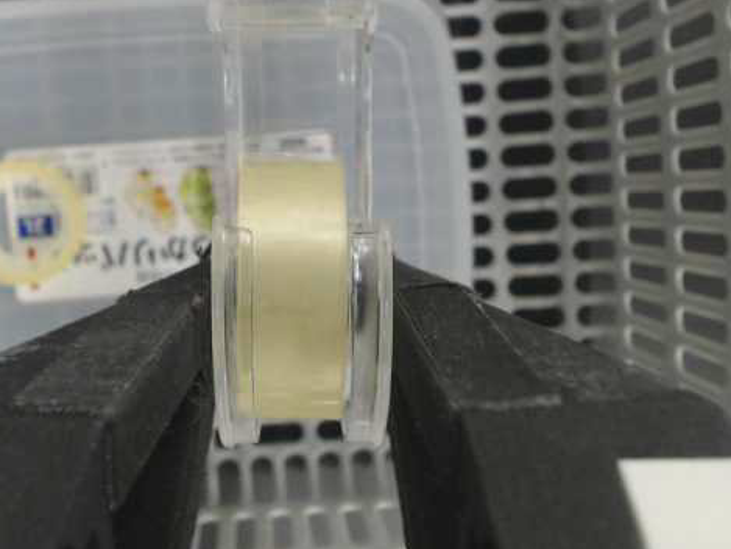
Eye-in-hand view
- the spot at pixel (571, 175) z distance from camera (centimetres): 43.0
- nearer the camera, the spot at pixel (555, 222) or the spot at pixel (22, 94): spot at pixel (22, 94)
- farther target (the spot at pixel (565, 304), the spot at pixel (151, 216)): spot at pixel (565, 304)
- depth of the spot at pixel (145, 69) (centimetres): 33.9
- the spot at pixel (617, 219) distance from viewpoint (centimetres): 41.8
- spatial distance the spot at pixel (151, 216) to the spot at pixel (565, 304) (centimetres): 18.8
- distance between the spot at pixel (145, 69) and the spot at pixel (617, 219) (centimetres): 20.4
